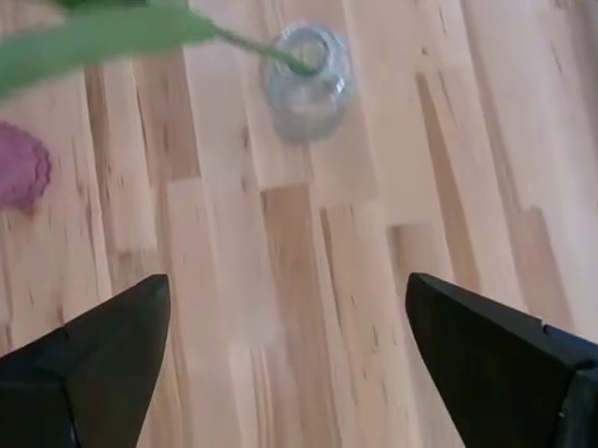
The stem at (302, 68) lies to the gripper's right.
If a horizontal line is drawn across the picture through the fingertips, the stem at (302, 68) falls above it.
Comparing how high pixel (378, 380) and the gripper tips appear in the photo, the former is lower.
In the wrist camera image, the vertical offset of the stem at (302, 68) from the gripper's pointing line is 5.5 cm up.
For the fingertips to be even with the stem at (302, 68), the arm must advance 15.3 cm.
